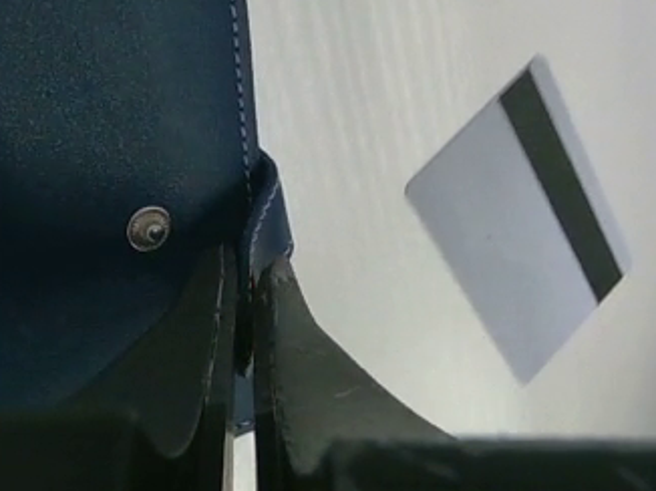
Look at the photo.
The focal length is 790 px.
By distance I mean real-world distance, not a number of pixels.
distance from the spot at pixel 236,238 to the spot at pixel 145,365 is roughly 63 mm
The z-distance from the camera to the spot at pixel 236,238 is 153 mm.
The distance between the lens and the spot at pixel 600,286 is 252 mm.
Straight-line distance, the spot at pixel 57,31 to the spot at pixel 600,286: 186 mm.
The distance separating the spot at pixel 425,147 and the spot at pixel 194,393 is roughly 125 mm.
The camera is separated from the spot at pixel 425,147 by 196 mm.
